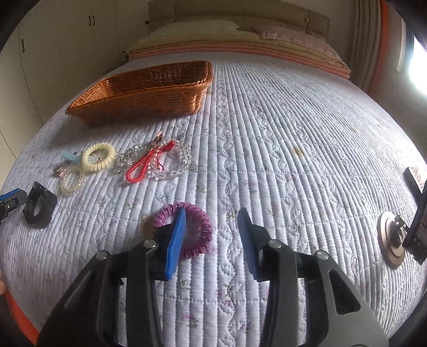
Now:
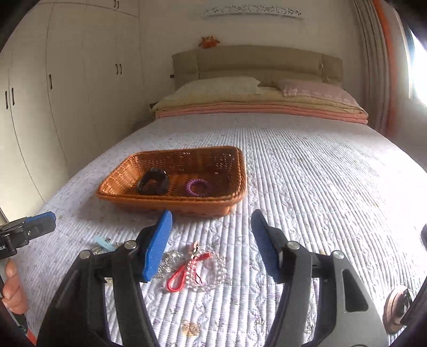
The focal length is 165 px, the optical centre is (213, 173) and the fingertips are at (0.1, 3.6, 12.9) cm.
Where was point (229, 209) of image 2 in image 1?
[195, 106]
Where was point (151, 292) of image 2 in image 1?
[110, 190]
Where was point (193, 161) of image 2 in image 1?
[163, 76]
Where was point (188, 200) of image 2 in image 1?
[152, 90]
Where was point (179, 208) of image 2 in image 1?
[145, 107]
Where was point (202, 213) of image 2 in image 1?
[167, 110]
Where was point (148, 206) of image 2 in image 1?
[115, 108]
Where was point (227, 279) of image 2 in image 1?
[193, 166]
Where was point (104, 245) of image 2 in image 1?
[70, 158]
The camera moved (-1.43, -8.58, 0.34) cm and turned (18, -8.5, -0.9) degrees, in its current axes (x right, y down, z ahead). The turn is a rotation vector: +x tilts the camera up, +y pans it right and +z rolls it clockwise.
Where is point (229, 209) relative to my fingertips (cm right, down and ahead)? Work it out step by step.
Same point in image 1: (195, 106)
Lens distortion: too large to triangulate
Depth ~ 26.2 cm
Right of the camera ~ 2.6 cm
Down from the camera ~ 5.9 cm
Offset = (right, down, depth) - fingertips = (2.6, 5.9, 26.2) - (0.1, 3.6, 12.9) = (2.5, 2.3, 13.3) cm
Between the fingers? no
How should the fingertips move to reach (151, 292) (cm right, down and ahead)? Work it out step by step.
Same point in image 1: (110, 190)
Lens distortion: too large to triangulate
Depth ~ 16.3 cm
Right of the camera ~ -8.1 cm
Down from the camera ~ 15.6 cm
Offset = (right, down, depth) - fingertips = (-8.1, 15.6, 16.3) - (0.1, 3.6, 12.9) = (-8.2, 12.0, 3.4) cm
Between the fingers? no
